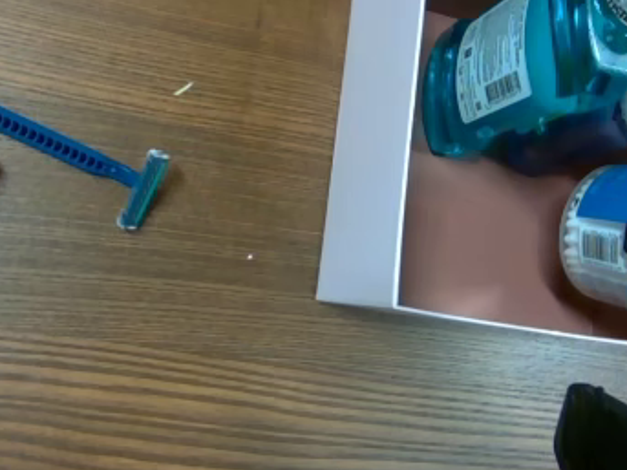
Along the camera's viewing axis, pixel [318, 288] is 32.9cm out.
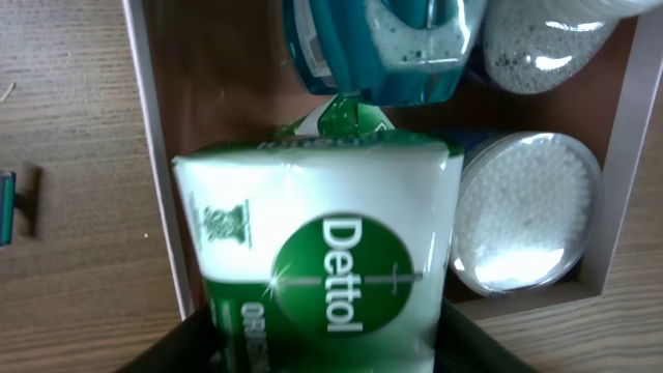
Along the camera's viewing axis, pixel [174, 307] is 21.9cm out.
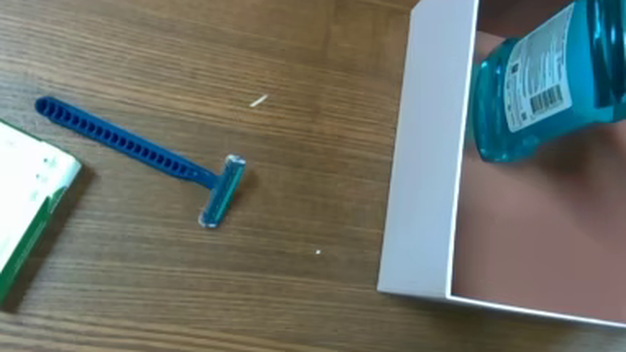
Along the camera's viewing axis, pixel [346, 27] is 35.0cm out.
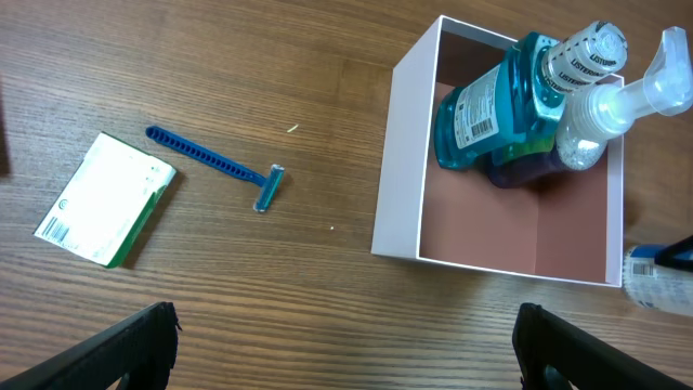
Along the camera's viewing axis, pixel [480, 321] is 34.8cm out.
